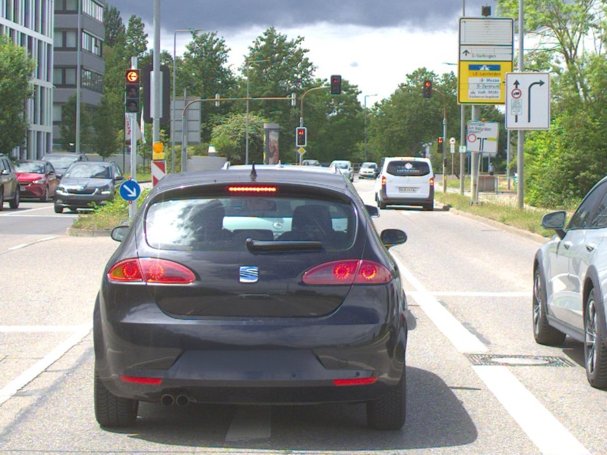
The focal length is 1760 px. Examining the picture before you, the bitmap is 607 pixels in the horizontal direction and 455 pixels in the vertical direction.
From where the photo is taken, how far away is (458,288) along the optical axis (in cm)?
2150

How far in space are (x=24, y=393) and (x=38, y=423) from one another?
4.59 ft

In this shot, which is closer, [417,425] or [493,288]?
[417,425]

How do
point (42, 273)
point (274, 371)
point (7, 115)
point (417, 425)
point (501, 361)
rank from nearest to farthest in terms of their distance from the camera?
point (274, 371) → point (417, 425) → point (501, 361) → point (42, 273) → point (7, 115)

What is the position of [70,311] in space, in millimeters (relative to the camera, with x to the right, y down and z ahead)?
(-2303, 823, 17412)

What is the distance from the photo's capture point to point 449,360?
533 inches

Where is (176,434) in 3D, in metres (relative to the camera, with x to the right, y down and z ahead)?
(-0.70, 1.13, 9.72)

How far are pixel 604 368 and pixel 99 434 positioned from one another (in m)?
3.69

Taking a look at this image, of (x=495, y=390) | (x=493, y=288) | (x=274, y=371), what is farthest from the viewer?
(x=493, y=288)

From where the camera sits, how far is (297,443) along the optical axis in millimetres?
9469

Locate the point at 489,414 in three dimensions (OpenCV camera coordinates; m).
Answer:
(1.13, 1.14, 10.78)

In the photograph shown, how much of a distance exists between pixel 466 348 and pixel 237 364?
5.53 m

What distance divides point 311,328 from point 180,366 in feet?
2.33

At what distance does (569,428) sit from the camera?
10162 mm

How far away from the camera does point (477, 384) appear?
12.2 meters

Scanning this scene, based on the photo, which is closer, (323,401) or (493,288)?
(323,401)

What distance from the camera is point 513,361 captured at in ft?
45.0

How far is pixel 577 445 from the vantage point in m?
9.57

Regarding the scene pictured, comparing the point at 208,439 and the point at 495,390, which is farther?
the point at 495,390

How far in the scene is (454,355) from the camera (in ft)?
46.2

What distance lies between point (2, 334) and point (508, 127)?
41753 millimetres

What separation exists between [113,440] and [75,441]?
8.1 inches

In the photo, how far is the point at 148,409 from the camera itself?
9.89 meters
